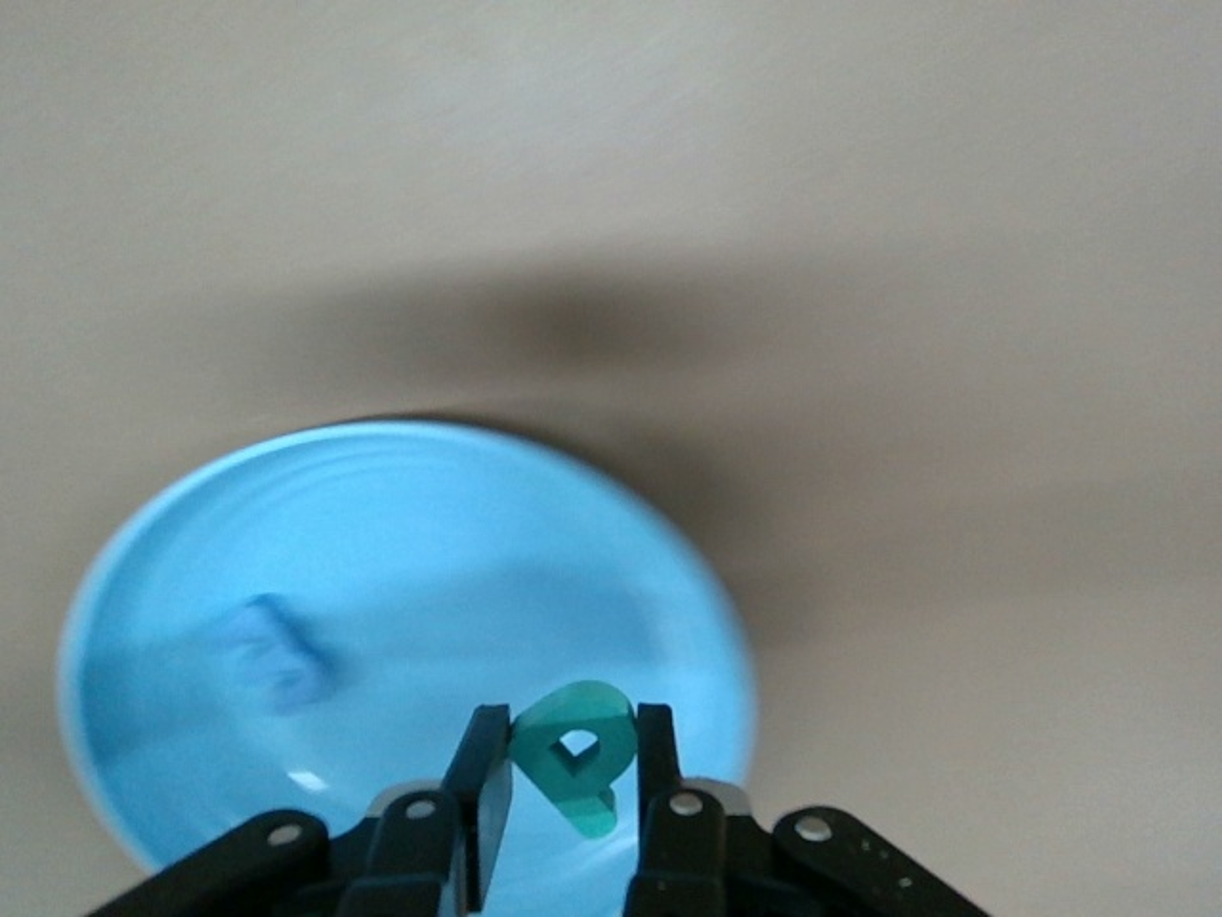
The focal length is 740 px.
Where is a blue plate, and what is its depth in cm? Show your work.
Position in the image: (447, 568)
Edge pixels: (60, 674), (711, 576)
Apparent span = √((711 - 60)² + (674 - 576)²) = 658 px
True span ≈ 18.2 cm
Depth = focal length · true span / apparent span = 740 · 18.2 / 658 = 20.5 cm
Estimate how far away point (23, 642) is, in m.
0.23
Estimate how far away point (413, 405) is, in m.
0.21
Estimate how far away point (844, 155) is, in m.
0.20
